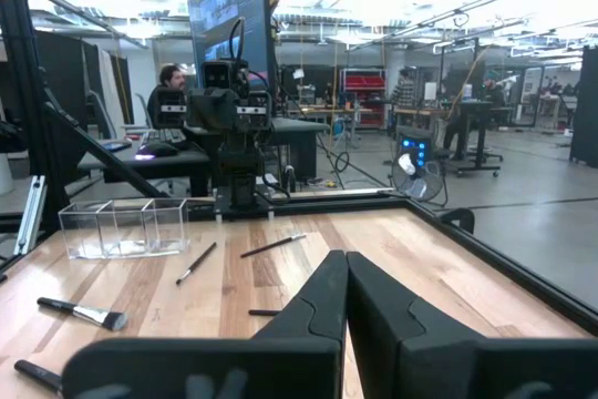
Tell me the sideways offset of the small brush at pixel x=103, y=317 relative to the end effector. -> Left by 24.6 centimetres.
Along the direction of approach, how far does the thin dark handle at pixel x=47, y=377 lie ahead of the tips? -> 14.6 centimetres.
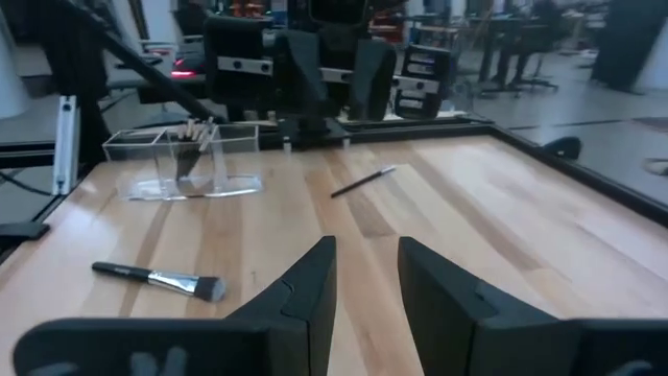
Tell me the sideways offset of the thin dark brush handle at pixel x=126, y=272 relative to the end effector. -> Left by 20.3 centimetres.
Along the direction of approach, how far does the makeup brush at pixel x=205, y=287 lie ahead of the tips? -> 14.7 centimetres.
